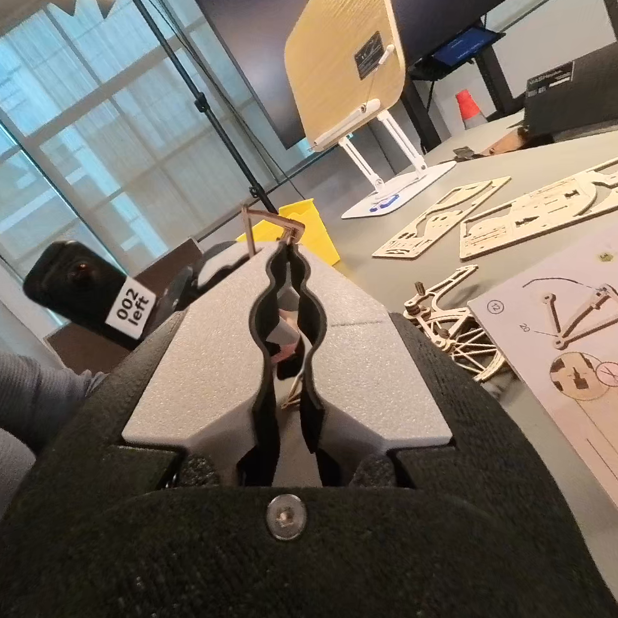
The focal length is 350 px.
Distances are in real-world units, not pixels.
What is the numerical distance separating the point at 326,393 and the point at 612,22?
2.622ft

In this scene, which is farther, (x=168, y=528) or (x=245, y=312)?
(x=245, y=312)

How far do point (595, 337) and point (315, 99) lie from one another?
70.2 cm

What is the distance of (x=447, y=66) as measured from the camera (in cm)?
139.3

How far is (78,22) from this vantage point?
231.2 centimetres

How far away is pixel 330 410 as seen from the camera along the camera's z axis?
0.072 metres

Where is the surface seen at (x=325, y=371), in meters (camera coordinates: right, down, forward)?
(0.003, 0.014, 0.080)

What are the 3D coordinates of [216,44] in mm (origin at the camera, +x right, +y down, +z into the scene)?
(-733, -2101, 2516)

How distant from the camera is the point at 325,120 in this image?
0.675m

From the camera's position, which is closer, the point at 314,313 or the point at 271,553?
the point at 271,553

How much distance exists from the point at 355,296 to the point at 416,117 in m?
1.823

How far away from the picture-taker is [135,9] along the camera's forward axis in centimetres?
234.7

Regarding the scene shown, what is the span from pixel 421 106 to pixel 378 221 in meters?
1.360

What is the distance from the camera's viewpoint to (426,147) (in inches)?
66.34

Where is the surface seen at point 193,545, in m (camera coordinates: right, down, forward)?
(-0.016, 0.032, 0.050)

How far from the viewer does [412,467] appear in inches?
2.53

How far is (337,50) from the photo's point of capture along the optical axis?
559 mm

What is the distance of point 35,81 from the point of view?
2.380 metres

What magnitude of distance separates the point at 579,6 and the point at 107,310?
457.3 cm

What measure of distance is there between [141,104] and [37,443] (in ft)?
9.899
